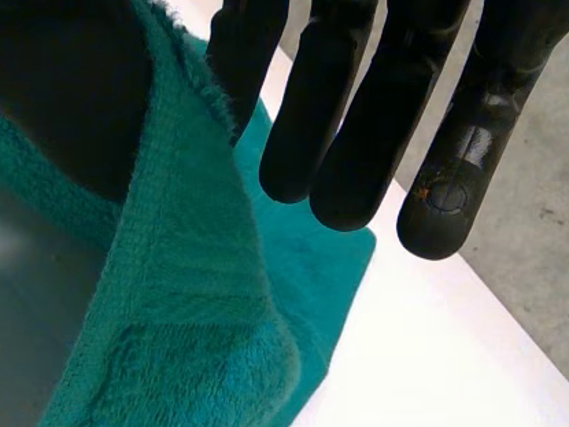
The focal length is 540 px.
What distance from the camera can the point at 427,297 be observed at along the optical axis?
49.9cm

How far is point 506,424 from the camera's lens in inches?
16.98

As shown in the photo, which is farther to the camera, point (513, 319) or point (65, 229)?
point (513, 319)

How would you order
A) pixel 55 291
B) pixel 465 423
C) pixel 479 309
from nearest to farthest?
pixel 55 291 → pixel 465 423 → pixel 479 309

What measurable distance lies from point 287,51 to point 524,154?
1.018ft

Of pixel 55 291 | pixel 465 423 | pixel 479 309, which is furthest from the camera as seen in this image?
pixel 479 309

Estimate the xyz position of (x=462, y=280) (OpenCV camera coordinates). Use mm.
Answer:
(201, 76, 614)

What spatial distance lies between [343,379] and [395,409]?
0.145 feet

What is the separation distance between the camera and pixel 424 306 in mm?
477

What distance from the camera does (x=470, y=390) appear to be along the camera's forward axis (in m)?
0.426

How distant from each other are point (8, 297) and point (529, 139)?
58.0 cm

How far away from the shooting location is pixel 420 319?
453 mm

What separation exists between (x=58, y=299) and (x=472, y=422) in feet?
1.036

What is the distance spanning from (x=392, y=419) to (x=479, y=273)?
39.5cm

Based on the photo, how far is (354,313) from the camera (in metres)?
0.372

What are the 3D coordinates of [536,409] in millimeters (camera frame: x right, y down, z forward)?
(238, 186, 506)

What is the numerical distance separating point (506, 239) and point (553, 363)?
165 millimetres

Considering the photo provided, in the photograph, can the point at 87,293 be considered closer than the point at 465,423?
Yes

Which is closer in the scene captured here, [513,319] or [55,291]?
[55,291]

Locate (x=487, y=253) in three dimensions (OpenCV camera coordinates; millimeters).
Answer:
(245, 49, 660)

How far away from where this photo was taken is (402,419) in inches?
12.74

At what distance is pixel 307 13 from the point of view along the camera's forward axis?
0.677 m

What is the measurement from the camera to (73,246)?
0.217 meters
